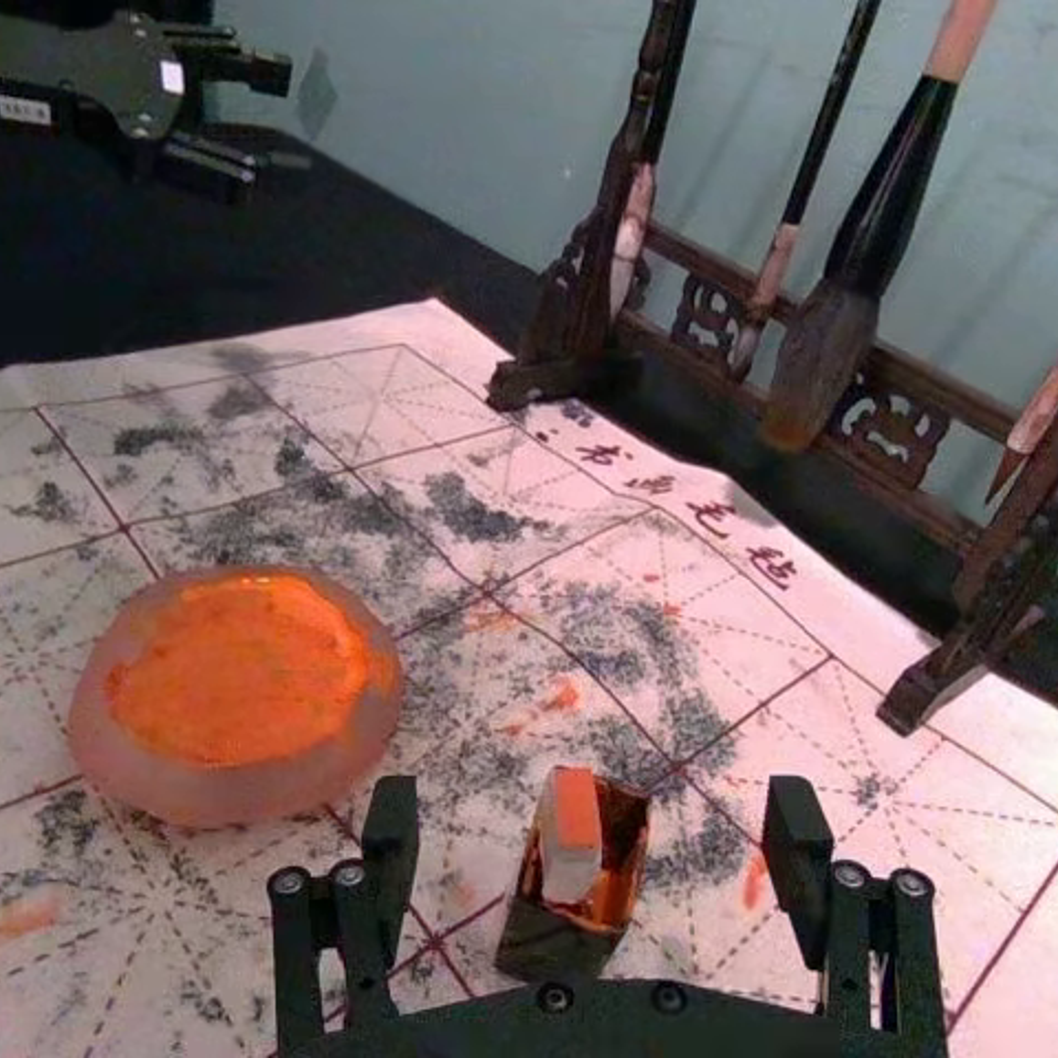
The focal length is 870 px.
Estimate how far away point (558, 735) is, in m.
0.282
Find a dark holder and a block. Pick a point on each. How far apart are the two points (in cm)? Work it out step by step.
Dark holder: pixel (554, 948), depth ≈ 20.2 cm
Block: pixel (569, 849), depth ≈ 17.1 cm
Difference across the image ≈ 3.5 cm
Depth difference = 20.2 − 17.1 = 3.1 cm
Total distance = √(difference across the image² + depth difference²) = √(3.5² + 3.1²) = 4.7 cm
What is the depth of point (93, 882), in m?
0.218
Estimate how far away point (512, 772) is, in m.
0.267
